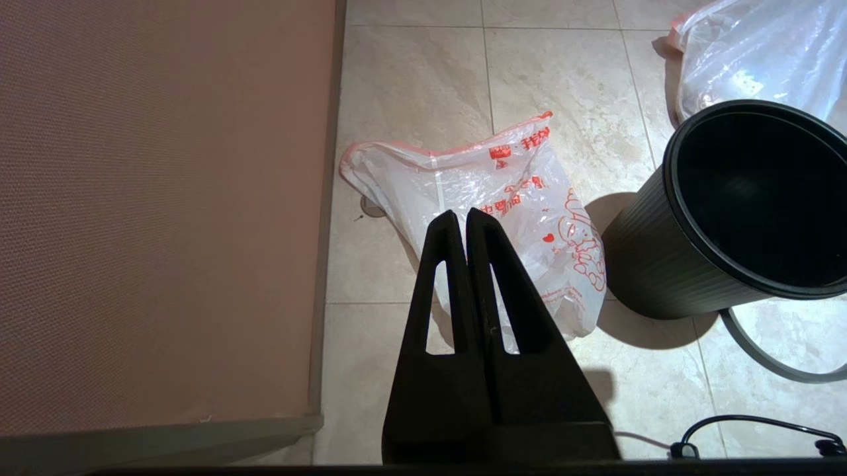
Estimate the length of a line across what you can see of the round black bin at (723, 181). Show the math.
Actual size ≈ 25.0 cm
Endpoints: (714, 105), (739, 304)
Apparent size = √((739 - 714)² + (304 - 105)²) = 201 px
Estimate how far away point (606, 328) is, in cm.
70.1
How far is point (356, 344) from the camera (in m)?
0.660
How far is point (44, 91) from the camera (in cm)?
18.9
